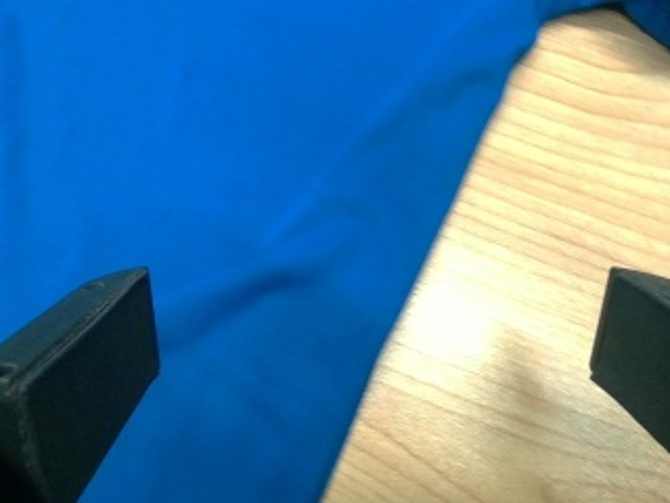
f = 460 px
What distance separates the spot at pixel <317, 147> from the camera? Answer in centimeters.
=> 14.5 cm.
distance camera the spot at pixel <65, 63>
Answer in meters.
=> 0.165 m.
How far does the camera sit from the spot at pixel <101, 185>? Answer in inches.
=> 5.8 in.
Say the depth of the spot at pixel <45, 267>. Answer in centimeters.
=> 13.9 cm.
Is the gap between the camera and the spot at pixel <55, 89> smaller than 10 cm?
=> No.
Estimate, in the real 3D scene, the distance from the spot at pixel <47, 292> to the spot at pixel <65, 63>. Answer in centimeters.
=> 9.0 cm.
